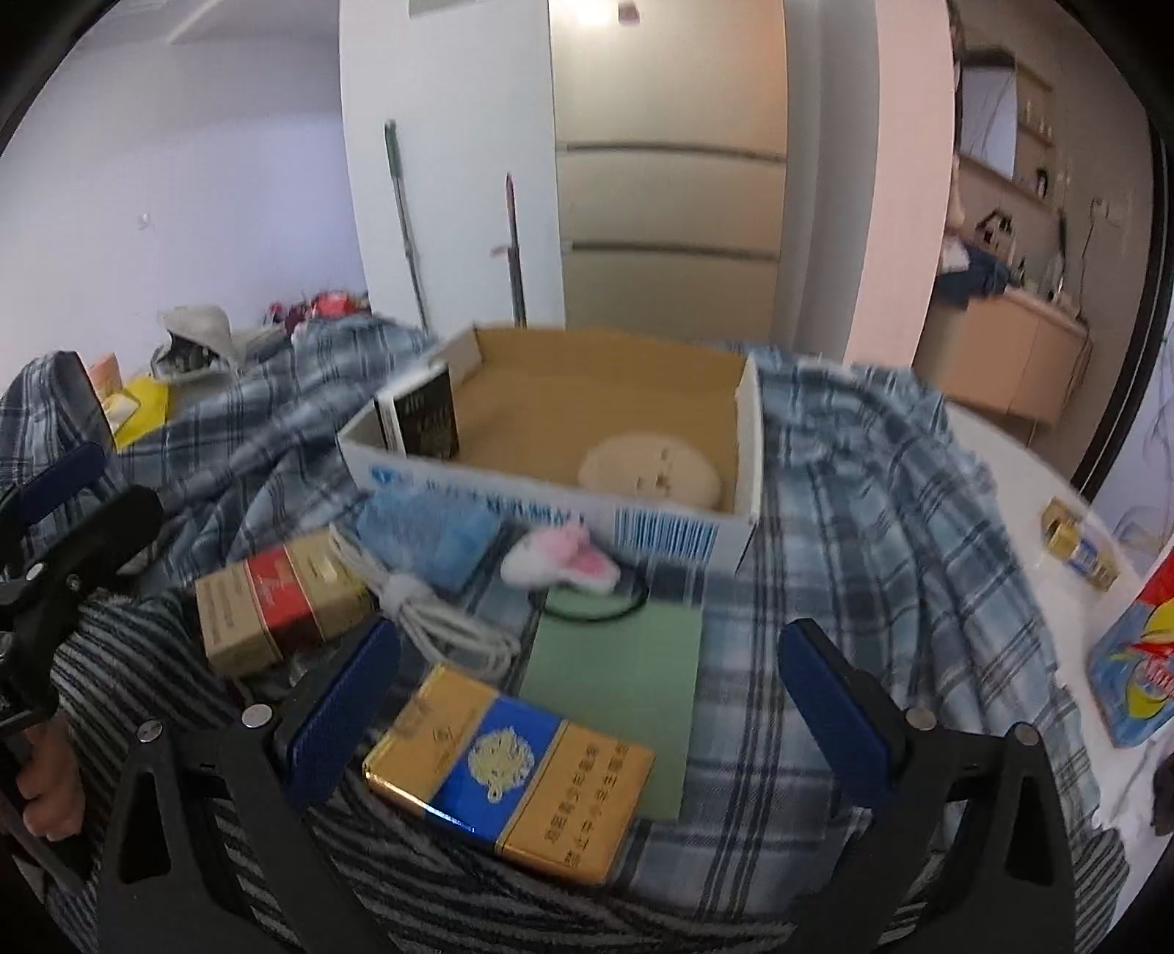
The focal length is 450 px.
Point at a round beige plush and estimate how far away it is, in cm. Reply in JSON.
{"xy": [650, 470], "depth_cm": 25.4}
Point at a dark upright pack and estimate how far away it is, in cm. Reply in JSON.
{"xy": [423, 419], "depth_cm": 25.4}
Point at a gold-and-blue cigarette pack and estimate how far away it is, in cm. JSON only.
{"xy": [514, 778], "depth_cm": 11.9}
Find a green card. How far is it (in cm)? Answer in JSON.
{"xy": [624, 698], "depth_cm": 16.4}
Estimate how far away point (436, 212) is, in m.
1.348
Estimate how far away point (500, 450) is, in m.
0.295
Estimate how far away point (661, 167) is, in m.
0.789
